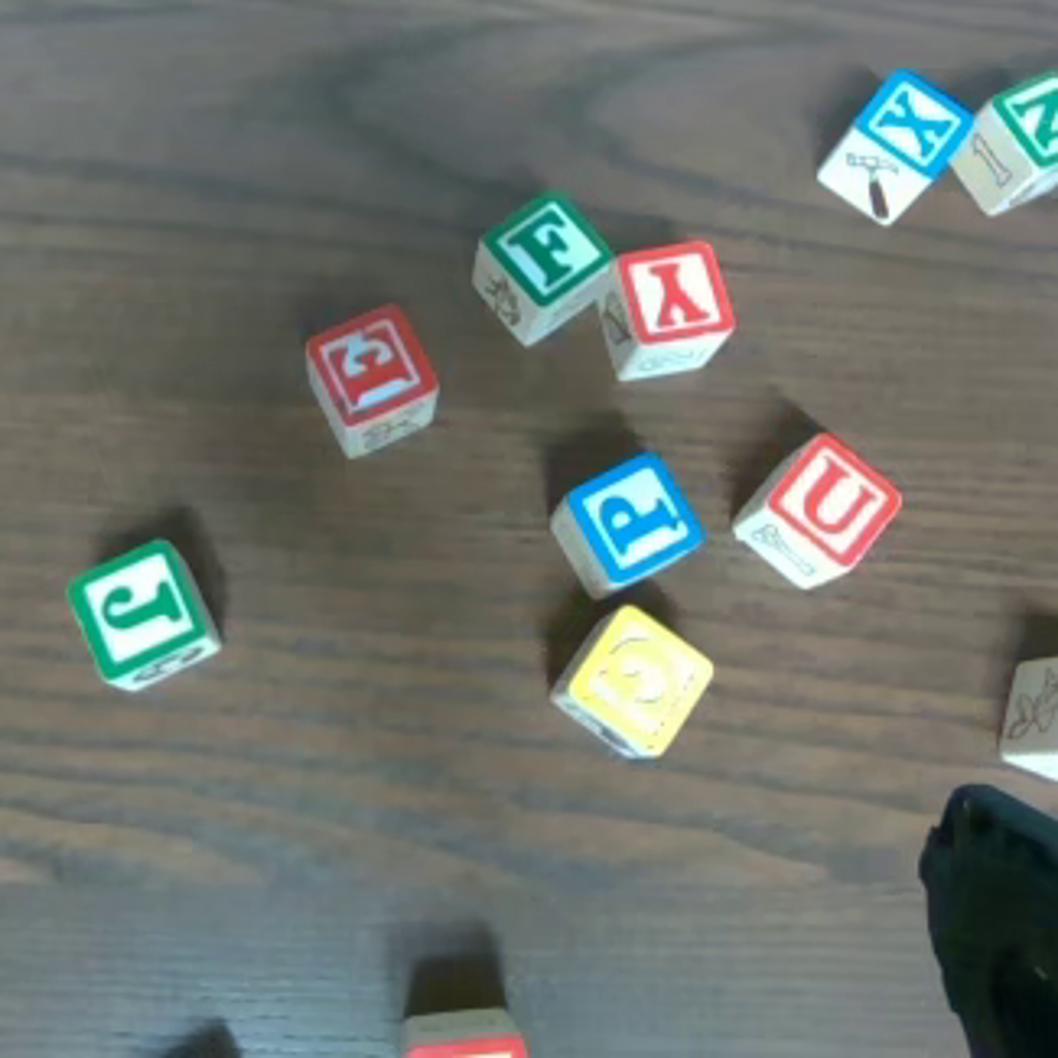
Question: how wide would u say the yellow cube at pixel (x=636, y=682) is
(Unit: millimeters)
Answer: 33 millimeters wide.

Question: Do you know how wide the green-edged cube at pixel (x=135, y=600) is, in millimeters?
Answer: Probably around 32 millimeters.

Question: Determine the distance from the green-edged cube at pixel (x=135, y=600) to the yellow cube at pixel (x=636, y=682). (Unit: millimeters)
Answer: 136 millimeters or so.

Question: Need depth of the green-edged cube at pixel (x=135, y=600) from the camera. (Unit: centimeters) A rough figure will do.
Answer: Close to 28 centimeters.

